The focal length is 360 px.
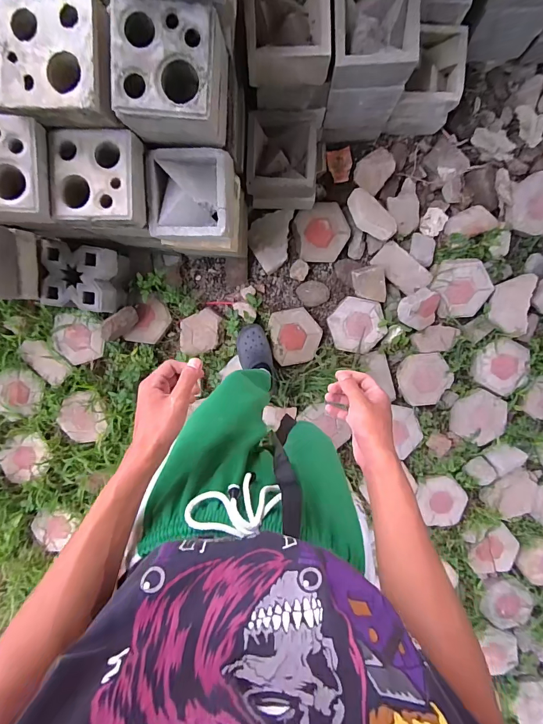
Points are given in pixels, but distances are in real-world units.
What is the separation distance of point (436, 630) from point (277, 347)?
103.2 cm

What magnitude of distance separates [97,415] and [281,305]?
775 mm

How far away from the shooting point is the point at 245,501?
0.427m

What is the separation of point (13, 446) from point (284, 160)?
1387 mm

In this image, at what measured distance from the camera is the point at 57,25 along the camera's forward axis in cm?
69.5

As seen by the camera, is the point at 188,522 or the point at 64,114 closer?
the point at 188,522

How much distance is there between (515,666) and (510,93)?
217.0 centimetres

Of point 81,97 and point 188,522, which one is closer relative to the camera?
point 188,522

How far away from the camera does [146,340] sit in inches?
52.83

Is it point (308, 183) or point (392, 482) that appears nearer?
point (392, 482)

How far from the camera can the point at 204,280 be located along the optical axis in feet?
4.444

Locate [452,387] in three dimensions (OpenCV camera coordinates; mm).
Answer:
(684, 98, 1372)

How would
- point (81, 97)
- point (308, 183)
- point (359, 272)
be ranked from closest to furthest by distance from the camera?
point (81, 97)
point (308, 183)
point (359, 272)

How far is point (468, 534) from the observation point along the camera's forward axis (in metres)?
1.441

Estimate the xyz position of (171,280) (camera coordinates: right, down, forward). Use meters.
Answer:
(-0.356, -0.288, 1.286)

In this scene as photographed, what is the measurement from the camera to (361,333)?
1314 millimetres

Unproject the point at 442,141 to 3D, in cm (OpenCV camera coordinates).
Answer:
(57.9, -74.6, 122.5)

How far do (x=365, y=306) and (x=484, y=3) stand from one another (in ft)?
2.796

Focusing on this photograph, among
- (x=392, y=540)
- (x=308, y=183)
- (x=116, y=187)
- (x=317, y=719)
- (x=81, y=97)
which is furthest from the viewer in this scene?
(x=308, y=183)

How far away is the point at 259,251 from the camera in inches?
49.98

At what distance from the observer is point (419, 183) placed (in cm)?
126.5

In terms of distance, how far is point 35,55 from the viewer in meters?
0.713

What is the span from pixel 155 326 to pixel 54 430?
0.545 m
